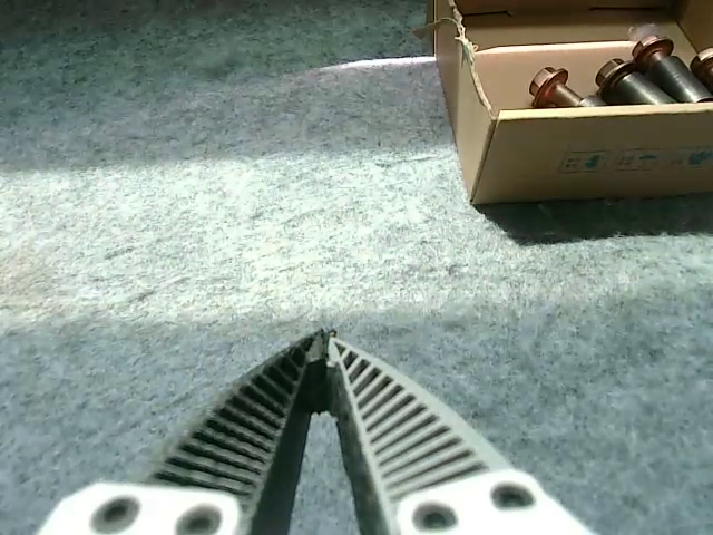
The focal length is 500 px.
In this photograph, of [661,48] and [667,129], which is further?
[661,48]

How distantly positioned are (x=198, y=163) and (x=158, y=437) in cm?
13.1

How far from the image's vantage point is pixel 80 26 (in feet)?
1.029

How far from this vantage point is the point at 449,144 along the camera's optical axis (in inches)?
9.84

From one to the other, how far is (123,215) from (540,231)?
0.615ft

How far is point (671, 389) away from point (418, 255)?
0.344 ft

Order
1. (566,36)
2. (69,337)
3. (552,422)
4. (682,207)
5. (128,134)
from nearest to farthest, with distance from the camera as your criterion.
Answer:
(552,422) < (69,337) < (682,207) < (128,134) < (566,36)

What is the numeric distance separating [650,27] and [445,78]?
0.454 feet

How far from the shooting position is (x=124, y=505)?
0.071m

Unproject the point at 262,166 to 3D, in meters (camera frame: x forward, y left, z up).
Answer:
(0.245, 0.046, 0.049)

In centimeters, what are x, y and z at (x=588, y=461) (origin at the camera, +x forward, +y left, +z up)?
(16.9, -7.8, -6.5)

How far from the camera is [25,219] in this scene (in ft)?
0.758

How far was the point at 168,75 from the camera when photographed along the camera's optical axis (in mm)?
285

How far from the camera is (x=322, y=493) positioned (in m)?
0.165

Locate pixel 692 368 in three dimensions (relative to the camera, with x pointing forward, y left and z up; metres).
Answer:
(0.185, -0.123, -0.037)

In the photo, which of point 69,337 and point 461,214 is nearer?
point 69,337

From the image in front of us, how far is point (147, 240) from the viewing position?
223 millimetres

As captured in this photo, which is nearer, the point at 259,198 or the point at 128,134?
the point at 259,198

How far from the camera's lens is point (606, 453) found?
0.559 feet

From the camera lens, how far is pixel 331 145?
0.825ft

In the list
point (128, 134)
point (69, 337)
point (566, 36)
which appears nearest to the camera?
point (69, 337)

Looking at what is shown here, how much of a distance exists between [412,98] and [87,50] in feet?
0.642

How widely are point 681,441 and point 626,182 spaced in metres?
0.107
